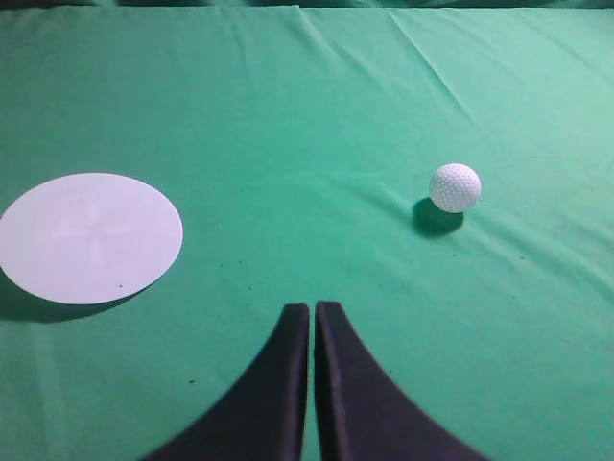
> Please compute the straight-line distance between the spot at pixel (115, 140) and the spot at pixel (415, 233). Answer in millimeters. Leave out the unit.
270
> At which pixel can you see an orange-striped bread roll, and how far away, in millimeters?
Not in this picture.
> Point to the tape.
Not visible.
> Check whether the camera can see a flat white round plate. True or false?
True.
